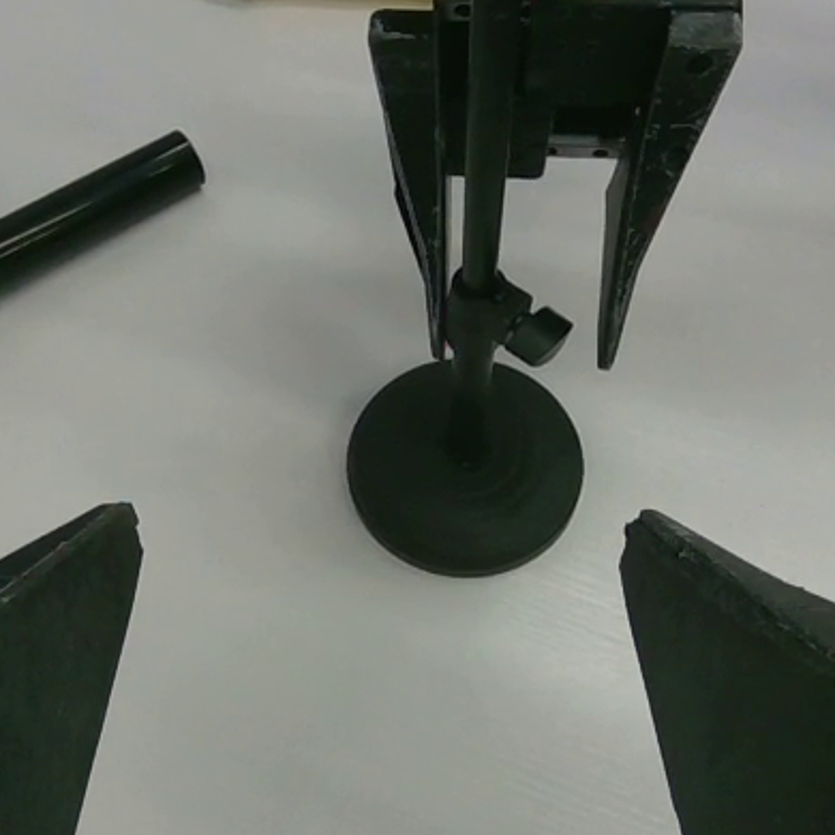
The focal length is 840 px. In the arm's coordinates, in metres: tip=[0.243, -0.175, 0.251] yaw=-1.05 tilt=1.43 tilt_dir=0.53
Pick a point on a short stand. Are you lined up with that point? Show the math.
Short stand: pixel (459, 521)
Spot straight below the gripper: (435, 770)
Error right in the image ≈ 0.015 m
Error up in the image ≈ 0.106 m
Image right, in the arm's axes = (cos(yaw), sin(yaw)) = (cos(-1.05), sin(-1.05)) = (0.498, -0.867)
Image up, in the arm's axes = (-sin(yaw), cos(yaw)) = (0.867, 0.498)
Move = error right × image right + error up × image up = 0.015 × (0.498, -0.867) + 0.106 × (0.867, 0.498) = (0.099, 0.040) m
Target = tip + move = (0.243, -0.175) + (0.099, 0.040) = (0.342, -0.135) m
Length of the move = √(0.099² + 0.040²) = 0.107 m
Lined up (within 0.02 m)? 0.107 ≥ 0.02, so no
